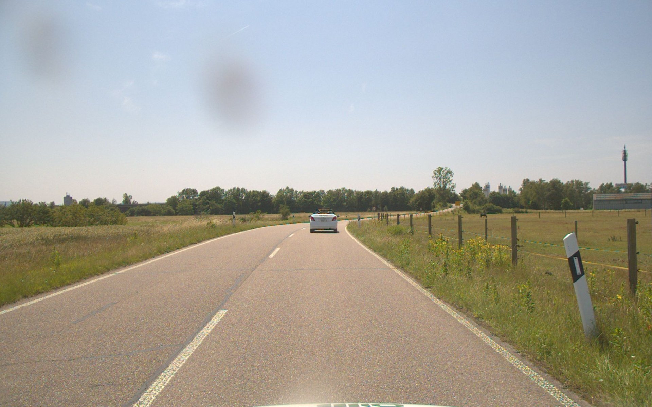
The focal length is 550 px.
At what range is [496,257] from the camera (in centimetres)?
1361

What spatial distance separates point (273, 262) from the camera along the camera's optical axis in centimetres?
1485

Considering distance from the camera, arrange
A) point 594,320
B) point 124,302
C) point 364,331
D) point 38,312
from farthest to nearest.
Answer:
point 124,302, point 38,312, point 364,331, point 594,320

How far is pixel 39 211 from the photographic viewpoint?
212 ft

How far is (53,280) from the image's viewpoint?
1015cm

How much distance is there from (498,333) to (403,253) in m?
8.10

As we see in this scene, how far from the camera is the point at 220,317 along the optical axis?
7.42 metres

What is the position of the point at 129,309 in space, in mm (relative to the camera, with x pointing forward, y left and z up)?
(8061, 2973, -1537)

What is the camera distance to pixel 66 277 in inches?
426

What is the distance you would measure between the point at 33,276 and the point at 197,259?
17.2ft

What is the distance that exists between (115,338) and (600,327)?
5.23 m

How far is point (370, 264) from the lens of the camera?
1435cm

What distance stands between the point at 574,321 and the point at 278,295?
191 inches

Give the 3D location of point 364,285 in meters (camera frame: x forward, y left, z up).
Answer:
(10.50, -0.63, -1.56)

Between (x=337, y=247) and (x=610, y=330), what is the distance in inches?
600

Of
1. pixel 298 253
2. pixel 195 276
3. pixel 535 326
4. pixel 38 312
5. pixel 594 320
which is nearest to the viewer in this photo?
pixel 594 320

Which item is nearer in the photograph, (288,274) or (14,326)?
(14,326)

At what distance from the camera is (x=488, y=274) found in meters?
11.3

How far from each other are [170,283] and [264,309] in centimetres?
343

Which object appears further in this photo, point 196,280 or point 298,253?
point 298,253

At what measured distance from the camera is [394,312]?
7878 mm

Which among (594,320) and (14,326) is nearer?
(594,320)

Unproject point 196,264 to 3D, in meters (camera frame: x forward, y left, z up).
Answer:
(14.42, 3.55, -1.61)
